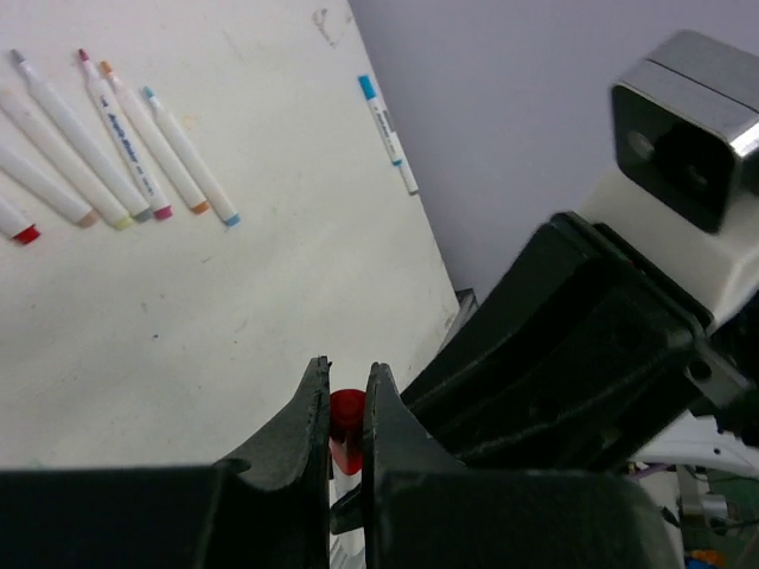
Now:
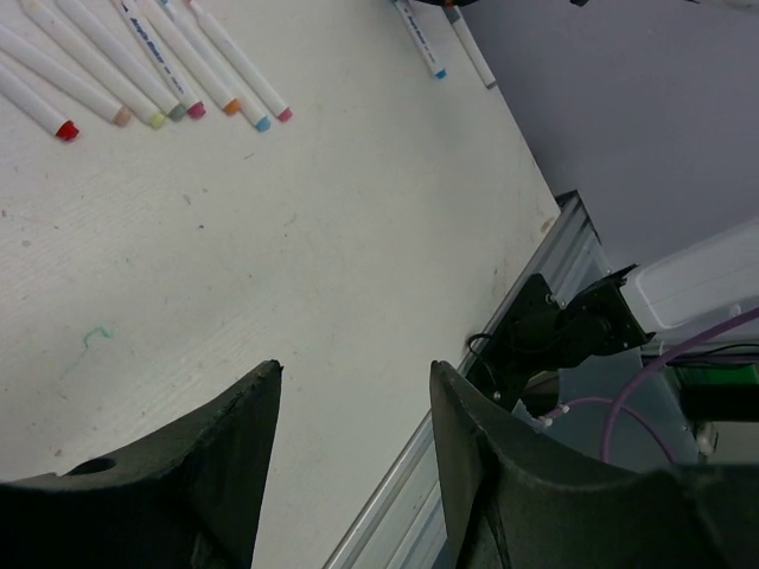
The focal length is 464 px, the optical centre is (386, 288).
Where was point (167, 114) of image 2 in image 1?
[134, 216]
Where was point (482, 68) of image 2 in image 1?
[407, 175]
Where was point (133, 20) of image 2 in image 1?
[110, 116]
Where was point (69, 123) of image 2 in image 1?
[32, 227]
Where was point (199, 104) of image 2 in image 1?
[168, 207]
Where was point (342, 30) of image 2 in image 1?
[298, 136]
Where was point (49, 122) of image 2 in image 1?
[9, 225]
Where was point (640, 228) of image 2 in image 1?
hidden
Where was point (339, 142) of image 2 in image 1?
[289, 246]
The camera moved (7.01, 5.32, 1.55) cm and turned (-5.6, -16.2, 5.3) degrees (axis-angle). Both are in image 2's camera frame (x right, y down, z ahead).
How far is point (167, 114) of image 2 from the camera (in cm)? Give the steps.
Match in image 1: (134, 216)
Lens distortion: small
Corrected for the turn = (134, 216) rotated by (5.6, 16.2, -5.3) degrees = (275, 194)
Disparity in x = 275 - 167 = 108 px
Pixels from centre = 275 - 386 = -111 px
Depth = (focal length * move right - pixels from centre * move ahead) / disparity = (464 * 7.01 - (-111) * 1.55) / 108 = (3252.64 - (-172.05)) / 108 = 3424.69 / 108 = 31.7 cm
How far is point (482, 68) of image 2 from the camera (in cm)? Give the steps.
Match in image 1: (407, 175)
Lens distortion: small
Corrected for the turn = (407, 175) rotated by (5.6, 16.2, -5.3) degrees = (533, 110)
Disparity in x = 533 - 482 = 51 px
Pixels from centre = 533 - 386 = 147 px
Depth = (focal length * move right - pixels from centre * move ahead) / disparity = (464 * 7.01 - 147 * 1.55) / 51 = (3252.64 - 227.85) / 51 = 3024.79 / 51 = 59.3 cm
